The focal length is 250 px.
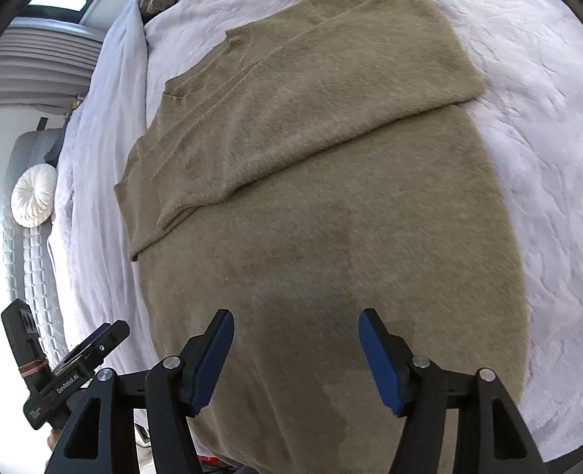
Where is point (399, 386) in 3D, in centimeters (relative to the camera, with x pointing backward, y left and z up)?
(-6.4, -3.5, -4.9)

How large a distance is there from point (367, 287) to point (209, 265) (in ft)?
0.456

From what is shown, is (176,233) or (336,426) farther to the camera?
(176,233)

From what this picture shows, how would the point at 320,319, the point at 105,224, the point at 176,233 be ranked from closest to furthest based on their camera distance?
1. the point at 320,319
2. the point at 176,233
3. the point at 105,224

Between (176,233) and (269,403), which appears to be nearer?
(269,403)

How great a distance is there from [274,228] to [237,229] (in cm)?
3.6

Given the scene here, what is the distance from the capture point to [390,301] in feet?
0.443

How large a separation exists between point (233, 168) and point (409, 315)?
0.169 metres

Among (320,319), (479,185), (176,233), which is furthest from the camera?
(176,233)

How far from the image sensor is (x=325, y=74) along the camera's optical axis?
6.30 inches

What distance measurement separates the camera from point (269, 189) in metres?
0.181

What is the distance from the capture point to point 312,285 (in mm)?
161

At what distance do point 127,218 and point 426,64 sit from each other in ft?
1.308

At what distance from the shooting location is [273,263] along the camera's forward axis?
0.581 feet

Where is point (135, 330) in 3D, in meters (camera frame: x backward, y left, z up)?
(-0.330, 0.264, -0.153)

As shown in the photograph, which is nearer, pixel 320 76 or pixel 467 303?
pixel 467 303

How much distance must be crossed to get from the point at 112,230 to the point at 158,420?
1.451 feet

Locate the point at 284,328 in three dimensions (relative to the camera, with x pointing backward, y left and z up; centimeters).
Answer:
(-17.0, 0.5, -6.7)

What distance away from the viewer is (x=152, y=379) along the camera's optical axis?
6.3 cm

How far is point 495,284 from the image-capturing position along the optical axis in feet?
0.331

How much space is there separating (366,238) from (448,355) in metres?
0.091

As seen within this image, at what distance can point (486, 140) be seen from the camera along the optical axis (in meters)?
0.104

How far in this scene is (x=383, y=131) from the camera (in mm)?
142
